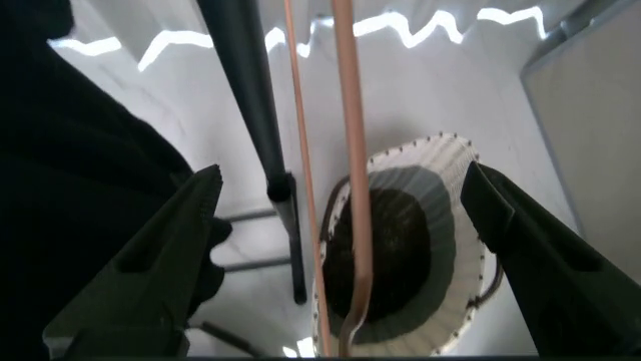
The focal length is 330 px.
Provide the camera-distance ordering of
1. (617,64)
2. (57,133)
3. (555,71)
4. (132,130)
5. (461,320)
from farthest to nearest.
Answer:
1. (555,71)
2. (617,64)
3. (461,320)
4. (132,130)
5. (57,133)

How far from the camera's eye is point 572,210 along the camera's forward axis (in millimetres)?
1131

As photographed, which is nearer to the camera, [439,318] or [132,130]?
[132,130]

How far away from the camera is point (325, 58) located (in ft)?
3.974

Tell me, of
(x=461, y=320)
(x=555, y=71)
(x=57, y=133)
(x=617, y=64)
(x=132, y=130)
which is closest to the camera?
(x=57, y=133)

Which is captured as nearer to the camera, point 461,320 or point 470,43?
point 461,320

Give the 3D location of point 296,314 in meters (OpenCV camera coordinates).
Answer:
(-0.064, 0.419, 1.002)

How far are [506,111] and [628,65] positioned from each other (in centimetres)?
35.5

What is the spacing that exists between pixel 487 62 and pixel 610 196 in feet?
2.057

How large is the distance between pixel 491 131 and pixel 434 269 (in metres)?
0.637

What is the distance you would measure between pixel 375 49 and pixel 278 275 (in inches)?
35.05

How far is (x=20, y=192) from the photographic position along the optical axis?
0.847 ft

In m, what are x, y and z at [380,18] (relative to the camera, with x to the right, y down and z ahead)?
(0.234, -0.601, 1.199)

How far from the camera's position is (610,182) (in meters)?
1.003

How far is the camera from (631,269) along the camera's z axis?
38.90 inches

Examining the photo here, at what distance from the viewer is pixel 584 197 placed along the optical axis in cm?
108.5

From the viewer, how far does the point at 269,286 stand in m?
1.014

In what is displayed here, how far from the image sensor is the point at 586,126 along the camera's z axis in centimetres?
104.7

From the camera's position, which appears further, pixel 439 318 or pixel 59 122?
pixel 439 318

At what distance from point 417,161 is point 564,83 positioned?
0.740 meters

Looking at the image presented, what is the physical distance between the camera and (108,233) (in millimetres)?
333

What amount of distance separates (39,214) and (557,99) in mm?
1422

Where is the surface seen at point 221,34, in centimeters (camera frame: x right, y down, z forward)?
(-3.9, -6.0, 13.2)
